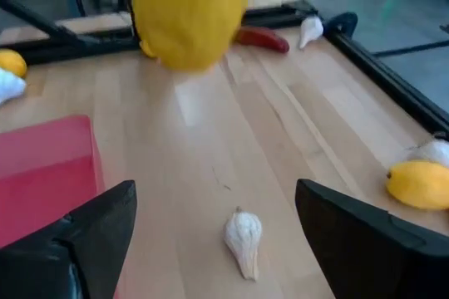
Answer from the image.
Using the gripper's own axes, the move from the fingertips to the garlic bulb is 0.05 m right, 0.12 m down and 0.12 m forward.
